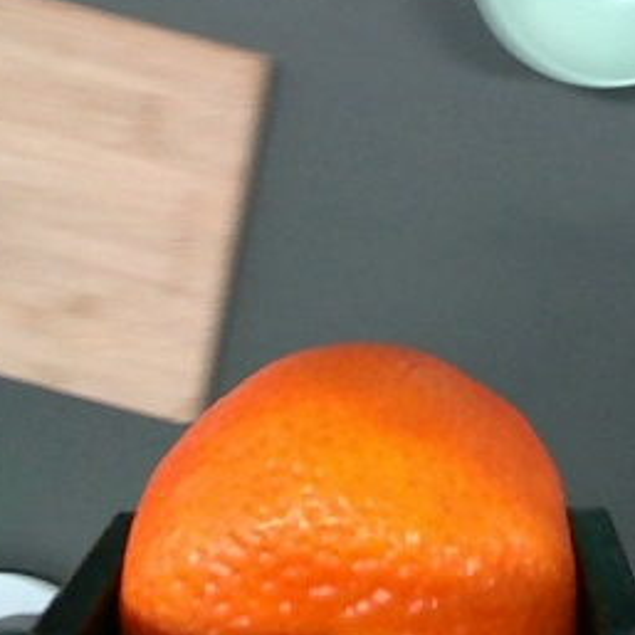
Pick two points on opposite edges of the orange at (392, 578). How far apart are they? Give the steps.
Physical span ≈ 6.2 cm
Edge pixels: (124, 578), (574, 578)
Span in pixels = 574 - 124 = 450 px
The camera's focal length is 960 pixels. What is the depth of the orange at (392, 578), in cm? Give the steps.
Depth = focal length * physical span / span in pixels = 960 * 6.2 / 450 = 13.2 cm
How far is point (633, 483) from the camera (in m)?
0.606
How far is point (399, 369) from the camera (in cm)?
14.8
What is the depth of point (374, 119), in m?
0.545
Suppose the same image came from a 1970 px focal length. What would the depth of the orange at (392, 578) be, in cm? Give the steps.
Depth = focal length * physical span / span in pixels = 1970 * 6.2 / 450 = 27.1 cm
